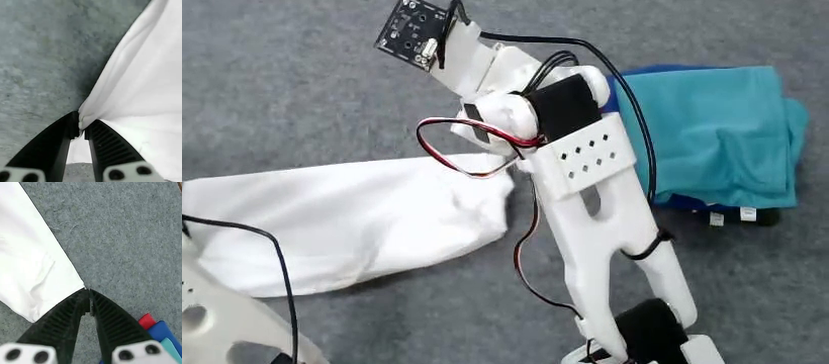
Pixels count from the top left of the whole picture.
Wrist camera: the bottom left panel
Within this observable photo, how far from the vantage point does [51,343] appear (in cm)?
8.4

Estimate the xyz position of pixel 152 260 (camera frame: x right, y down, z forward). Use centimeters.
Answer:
(12.4, -2.6, 33.9)

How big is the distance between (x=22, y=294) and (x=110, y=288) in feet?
0.478

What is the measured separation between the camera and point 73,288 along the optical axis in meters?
0.282

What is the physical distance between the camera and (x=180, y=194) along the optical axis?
0.364m

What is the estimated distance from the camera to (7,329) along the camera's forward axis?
26.3cm

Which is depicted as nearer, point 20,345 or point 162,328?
point 20,345

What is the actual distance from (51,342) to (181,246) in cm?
36.0

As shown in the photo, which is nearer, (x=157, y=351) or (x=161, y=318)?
(x=157, y=351)

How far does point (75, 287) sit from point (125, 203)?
7.27 inches

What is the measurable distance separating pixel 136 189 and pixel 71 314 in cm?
31.0

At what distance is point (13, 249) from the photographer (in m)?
0.258

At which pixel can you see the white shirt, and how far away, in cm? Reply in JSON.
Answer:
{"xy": [15, 258], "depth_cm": 25.7}

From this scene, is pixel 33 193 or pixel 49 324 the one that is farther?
pixel 33 193

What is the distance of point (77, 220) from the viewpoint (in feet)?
0.969

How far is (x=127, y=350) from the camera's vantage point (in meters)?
0.076

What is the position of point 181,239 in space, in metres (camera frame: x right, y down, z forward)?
(0.195, -0.073, 0.362)

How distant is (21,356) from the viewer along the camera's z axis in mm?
73
